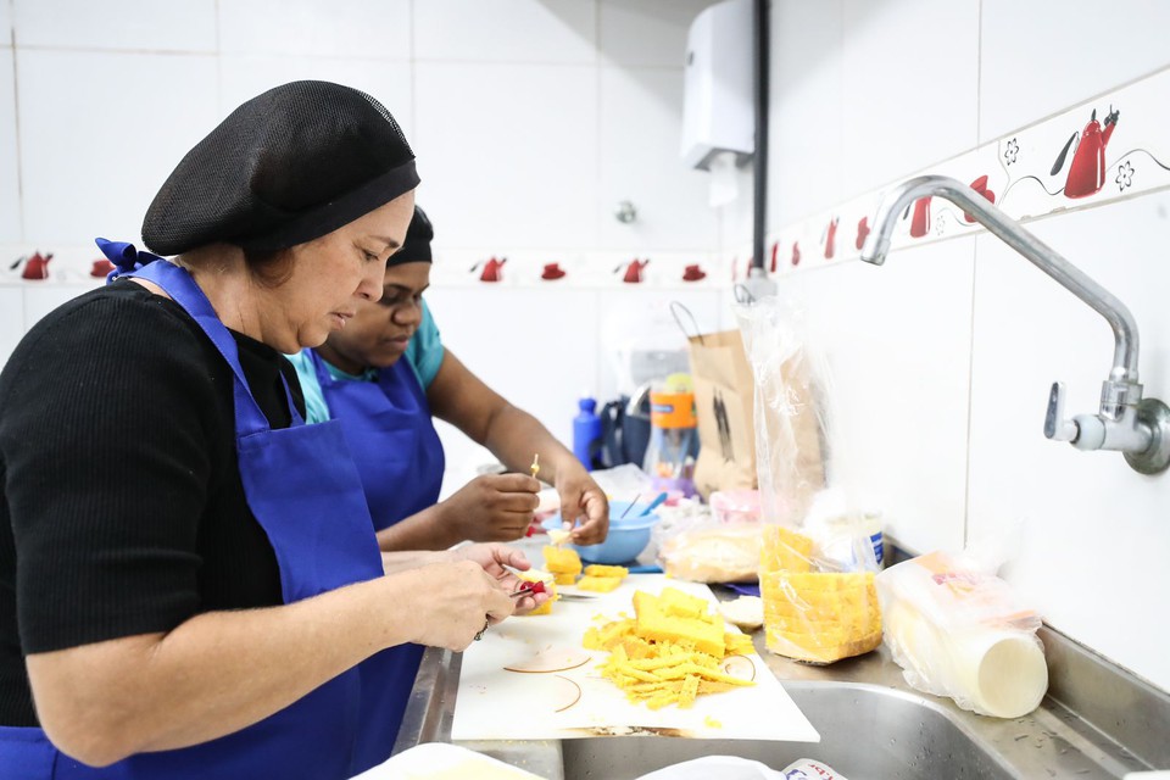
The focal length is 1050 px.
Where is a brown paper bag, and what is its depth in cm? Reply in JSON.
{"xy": [723, 412], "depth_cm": 196.1}
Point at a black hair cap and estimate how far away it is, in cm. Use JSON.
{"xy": [284, 172], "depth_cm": 100.4}
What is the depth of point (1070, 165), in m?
1.128
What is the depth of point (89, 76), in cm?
247.4
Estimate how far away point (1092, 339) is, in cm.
109.5
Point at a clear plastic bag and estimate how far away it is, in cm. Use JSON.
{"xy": [806, 499], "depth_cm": 132.9}
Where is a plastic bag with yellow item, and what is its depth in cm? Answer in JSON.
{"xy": [814, 602], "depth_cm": 125.5}
